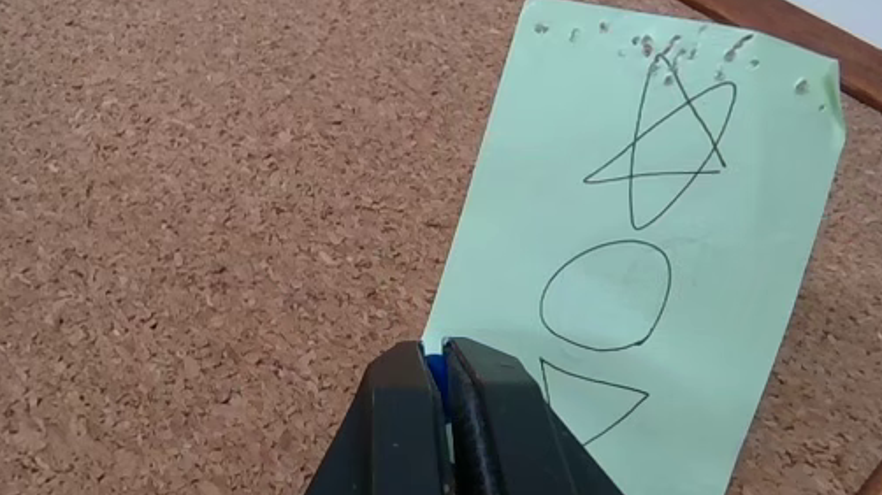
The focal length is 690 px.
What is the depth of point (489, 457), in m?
0.070
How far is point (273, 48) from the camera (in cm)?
15.8
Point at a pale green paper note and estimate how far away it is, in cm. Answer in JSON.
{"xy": [638, 278], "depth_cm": 10.5}
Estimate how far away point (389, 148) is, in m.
0.141
